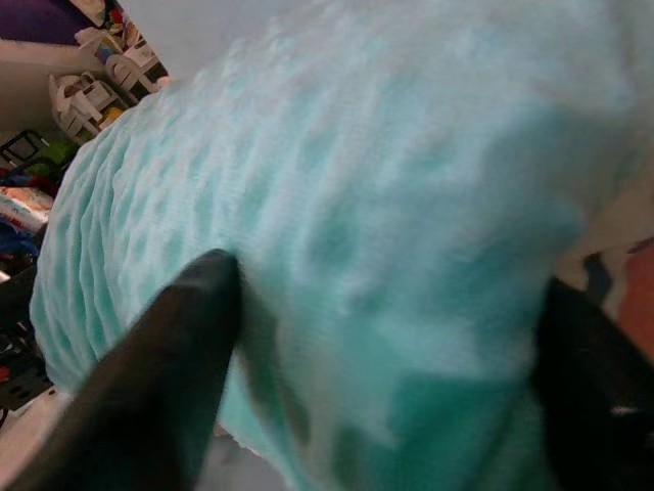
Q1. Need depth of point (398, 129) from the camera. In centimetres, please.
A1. approx. 7.5cm

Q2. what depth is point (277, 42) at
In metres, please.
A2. approx. 0.145m

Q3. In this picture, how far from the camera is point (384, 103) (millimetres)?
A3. approx. 79mm

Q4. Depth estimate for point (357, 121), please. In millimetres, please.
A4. approx. 81mm

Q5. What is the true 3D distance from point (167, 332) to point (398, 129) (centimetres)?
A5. approx. 5.3cm

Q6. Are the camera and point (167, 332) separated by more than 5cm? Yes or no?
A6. yes

